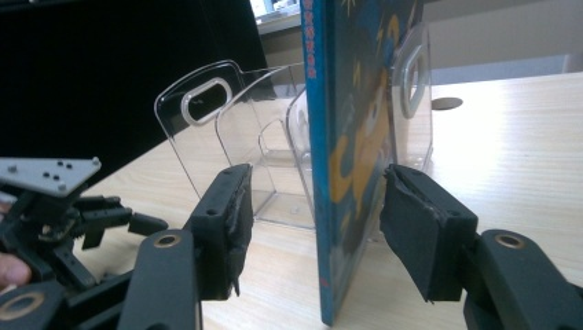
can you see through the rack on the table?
Yes, it's clear plastic.

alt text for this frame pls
A thin blue book stands upright between two black gripper jaws, in front of a clear rack on a light wooden table.

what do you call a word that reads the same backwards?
A palindrome

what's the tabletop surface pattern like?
Pale wood grain

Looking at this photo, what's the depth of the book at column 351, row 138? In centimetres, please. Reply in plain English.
About 14.3 cm.

